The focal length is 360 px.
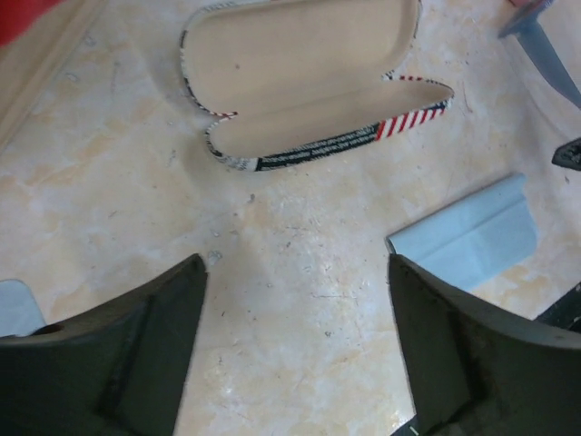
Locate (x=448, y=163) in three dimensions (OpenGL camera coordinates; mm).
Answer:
(119, 43, -276)

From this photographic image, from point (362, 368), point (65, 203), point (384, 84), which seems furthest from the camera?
point (384, 84)

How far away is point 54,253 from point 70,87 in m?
0.093

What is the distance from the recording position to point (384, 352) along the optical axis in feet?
0.807

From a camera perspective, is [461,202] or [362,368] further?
[461,202]

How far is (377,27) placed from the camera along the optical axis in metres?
0.262

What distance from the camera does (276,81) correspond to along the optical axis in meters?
0.236

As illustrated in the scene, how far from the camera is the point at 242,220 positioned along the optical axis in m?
0.222

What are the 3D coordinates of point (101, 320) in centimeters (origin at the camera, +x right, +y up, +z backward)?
(-4.5, -2.4, -8.2)

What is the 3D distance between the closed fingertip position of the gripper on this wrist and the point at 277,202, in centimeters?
8.7

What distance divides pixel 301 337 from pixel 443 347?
14.5cm

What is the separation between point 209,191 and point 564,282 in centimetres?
30.9

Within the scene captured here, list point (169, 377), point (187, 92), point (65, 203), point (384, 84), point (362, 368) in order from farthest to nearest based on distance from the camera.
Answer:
1. point (384, 84)
2. point (362, 368)
3. point (187, 92)
4. point (65, 203)
5. point (169, 377)

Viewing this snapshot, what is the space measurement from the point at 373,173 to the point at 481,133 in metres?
0.110

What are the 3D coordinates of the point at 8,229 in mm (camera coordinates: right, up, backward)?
(-149, -6, -182)

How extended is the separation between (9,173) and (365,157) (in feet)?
0.698

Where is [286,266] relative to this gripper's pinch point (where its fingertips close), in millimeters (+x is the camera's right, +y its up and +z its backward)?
(-7, -12, -79)

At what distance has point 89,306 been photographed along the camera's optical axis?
191 millimetres

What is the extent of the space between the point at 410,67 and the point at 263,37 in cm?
11.6

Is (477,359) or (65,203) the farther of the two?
(65,203)

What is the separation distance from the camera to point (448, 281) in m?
0.267

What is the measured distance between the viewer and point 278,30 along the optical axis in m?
0.239

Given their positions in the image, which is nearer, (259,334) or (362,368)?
(259,334)

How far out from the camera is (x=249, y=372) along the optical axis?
0.707 ft

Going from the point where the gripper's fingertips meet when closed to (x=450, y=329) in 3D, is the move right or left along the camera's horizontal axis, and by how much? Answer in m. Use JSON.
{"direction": "right", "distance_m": 0.038}

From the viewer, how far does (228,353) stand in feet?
0.697

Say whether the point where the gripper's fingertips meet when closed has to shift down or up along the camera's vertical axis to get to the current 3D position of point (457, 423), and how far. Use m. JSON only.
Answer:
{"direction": "down", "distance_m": 0.031}
